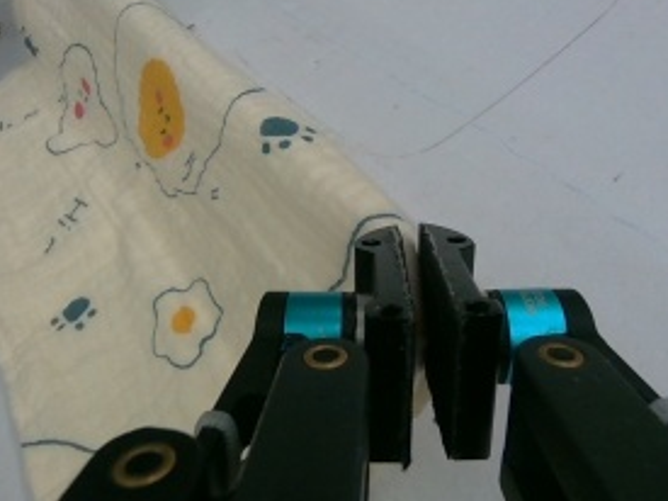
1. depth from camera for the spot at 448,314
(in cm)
7.9 cm
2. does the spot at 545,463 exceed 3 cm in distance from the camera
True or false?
true
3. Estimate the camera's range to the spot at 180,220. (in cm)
19.5 cm
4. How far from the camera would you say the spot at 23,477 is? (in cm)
16.5 cm
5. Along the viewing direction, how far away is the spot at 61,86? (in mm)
270 mm
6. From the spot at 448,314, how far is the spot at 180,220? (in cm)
13.9 cm
